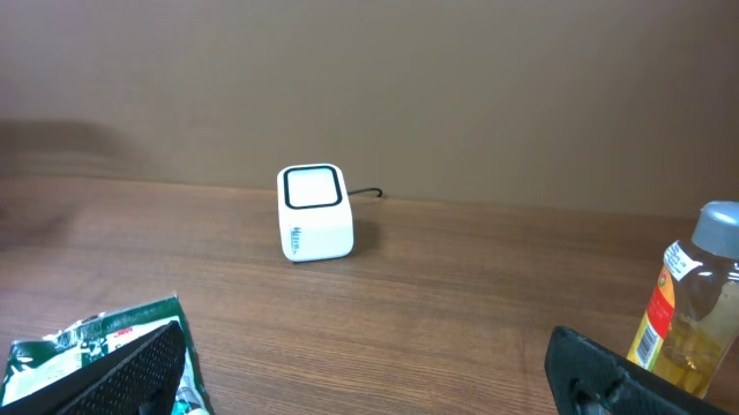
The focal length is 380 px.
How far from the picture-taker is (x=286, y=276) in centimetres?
44.4

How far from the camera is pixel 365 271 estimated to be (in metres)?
0.449

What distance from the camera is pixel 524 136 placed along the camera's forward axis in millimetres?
557

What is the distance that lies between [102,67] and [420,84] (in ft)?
1.821

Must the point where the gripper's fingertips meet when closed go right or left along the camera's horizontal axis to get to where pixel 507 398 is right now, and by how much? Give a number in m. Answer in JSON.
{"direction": "right", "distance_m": 0.111}

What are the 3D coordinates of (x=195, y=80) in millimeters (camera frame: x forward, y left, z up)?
(624, 285, 212)

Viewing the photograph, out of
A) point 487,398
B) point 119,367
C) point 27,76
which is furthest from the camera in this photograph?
point 27,76

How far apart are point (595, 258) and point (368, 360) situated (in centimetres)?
32.0

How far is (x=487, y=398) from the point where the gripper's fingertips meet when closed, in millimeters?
246

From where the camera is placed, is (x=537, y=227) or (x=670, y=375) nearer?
(x=670, y=375)

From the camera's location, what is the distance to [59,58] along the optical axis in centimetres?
65.8

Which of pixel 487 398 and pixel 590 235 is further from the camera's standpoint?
pixel 590 235

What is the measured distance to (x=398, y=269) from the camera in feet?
1.483

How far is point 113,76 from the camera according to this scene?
25.71 inches

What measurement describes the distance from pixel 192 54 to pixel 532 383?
64.9 cm

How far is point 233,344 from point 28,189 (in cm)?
65.5

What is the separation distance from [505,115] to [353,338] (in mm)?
390

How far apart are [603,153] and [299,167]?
17.41 inches

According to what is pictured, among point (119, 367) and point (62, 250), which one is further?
point (62, 250)

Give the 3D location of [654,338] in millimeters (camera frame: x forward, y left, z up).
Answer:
(246, -191, -88)

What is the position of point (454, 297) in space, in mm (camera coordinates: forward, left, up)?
(401, -95, -98)

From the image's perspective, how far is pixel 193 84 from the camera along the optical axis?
630 millimetres

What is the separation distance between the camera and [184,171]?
0.712 metres

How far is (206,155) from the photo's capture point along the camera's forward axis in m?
0.687

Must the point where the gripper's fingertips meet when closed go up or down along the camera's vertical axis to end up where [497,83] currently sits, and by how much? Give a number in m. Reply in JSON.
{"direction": "up", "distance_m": 0.210}

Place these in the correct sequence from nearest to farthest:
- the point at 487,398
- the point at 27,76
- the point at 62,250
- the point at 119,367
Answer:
the point at 119,367 < the point at 487,398 < the point at 62,250 < the point at 27,76

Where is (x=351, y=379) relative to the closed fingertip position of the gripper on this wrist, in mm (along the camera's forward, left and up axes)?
(215, 12, -109)
